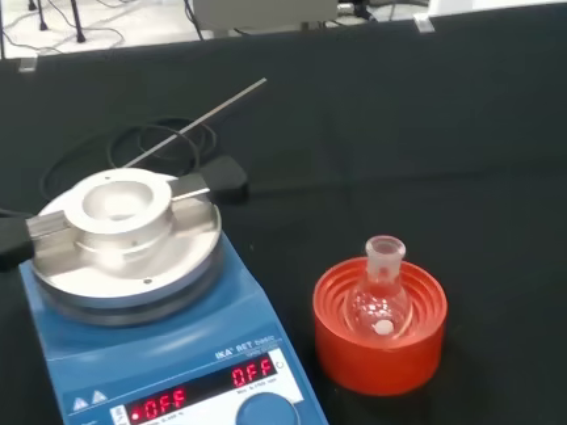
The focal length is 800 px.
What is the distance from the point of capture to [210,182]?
1.915ft

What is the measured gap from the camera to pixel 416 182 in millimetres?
773

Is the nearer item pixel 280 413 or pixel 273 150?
pixel 280 413

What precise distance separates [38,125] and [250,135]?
9.24 inches

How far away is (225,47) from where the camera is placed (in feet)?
3.283

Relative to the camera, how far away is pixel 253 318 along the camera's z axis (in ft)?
1.814

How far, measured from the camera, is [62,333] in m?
0.543

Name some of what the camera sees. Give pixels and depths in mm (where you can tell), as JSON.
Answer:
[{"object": "thin metal rod", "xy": [214, 112], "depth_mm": 876}, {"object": "red ribbed ring stand", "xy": [378, 370]}, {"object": "small clear round-bottom flask", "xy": [382, 297]}]

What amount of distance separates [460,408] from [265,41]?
58.6cm

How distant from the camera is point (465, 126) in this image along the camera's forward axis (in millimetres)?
847

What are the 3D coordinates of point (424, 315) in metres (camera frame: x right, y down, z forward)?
(0.100, 0.074, 0.579)

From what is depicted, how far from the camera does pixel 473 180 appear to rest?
773 mm

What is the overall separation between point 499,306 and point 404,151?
0.736ft

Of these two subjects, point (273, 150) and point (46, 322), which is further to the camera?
point (273, 150)

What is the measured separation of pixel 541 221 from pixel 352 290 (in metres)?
0.230

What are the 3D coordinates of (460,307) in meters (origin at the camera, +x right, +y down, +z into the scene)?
(0.139, 0.075, 0.641)

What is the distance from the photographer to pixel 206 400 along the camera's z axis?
515 mm

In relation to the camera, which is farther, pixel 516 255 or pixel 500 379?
pixel 516 255
